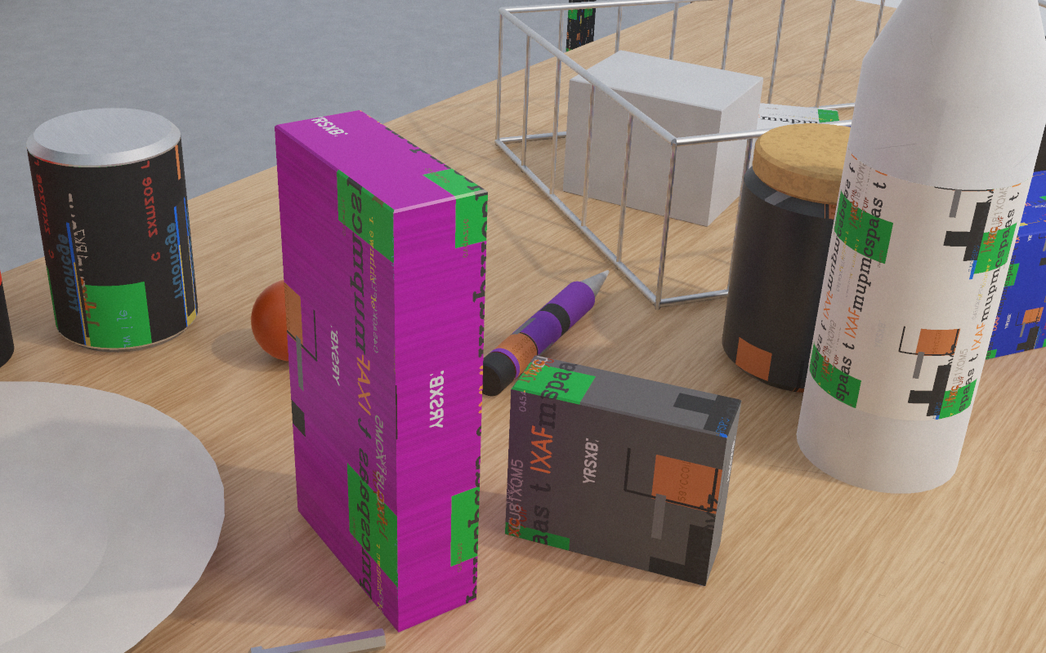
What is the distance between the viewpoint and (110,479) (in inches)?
21.34

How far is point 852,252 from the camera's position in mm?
532

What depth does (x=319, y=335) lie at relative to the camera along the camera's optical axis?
0.467 m

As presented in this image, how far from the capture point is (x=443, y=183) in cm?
41.1

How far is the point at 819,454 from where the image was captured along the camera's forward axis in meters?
0.581

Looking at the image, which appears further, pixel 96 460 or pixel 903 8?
pixel 96 460

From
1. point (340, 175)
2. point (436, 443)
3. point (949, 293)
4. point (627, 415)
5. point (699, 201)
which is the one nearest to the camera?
point (340, 175)

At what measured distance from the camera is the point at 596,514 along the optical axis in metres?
0.509

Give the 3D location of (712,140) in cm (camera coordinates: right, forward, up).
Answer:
(10.2, 67.1, 10.0)

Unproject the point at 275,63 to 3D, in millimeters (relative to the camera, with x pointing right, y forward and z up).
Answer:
(-808, 4073, 862)

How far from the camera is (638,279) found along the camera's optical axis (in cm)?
73.5

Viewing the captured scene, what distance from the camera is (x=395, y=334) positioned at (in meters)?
0.412

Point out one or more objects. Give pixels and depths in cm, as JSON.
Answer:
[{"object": "box", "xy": [619, 467], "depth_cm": 49.4}]

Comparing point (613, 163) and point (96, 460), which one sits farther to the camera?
point (613, 163)

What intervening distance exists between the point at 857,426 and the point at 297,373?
24.9cm

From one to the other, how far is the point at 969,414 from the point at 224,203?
0.488 metres

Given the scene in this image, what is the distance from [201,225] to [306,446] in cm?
32.2

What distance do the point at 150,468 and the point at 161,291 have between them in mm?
128
